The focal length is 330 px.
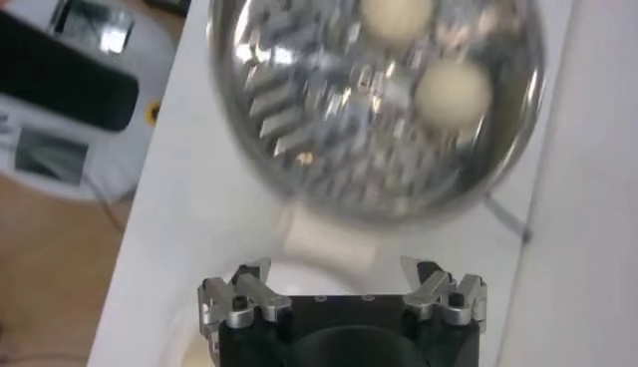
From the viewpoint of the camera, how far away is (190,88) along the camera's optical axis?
0.46 m

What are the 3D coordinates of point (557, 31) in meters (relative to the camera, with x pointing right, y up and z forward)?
(0.393, 0.262, 0.540)

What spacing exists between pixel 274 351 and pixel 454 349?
0.07 meters

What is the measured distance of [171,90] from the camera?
1.482 feet

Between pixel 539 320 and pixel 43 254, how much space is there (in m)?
1.39

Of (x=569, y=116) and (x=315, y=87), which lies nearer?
(x=315, y=87)

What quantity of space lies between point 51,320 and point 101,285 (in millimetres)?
185

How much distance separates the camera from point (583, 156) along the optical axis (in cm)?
49.2

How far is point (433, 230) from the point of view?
1.670 ft

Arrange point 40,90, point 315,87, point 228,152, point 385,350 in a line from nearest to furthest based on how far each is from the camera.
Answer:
point 385,350 < point 315,87 < point 228,152 < point 40,90

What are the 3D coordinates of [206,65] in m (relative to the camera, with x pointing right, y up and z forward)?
(-0.161, 0.174, 0.459)

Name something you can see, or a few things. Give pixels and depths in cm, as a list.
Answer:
- steamer [300, 130]: 32.7 cm

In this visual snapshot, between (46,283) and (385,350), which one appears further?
(46,283)

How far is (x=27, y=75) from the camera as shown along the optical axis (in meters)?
0.74

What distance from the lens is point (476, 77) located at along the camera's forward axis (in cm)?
31.2

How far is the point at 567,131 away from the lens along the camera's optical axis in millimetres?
532

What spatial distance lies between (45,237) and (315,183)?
1.20 metres

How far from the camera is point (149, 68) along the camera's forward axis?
924 mm
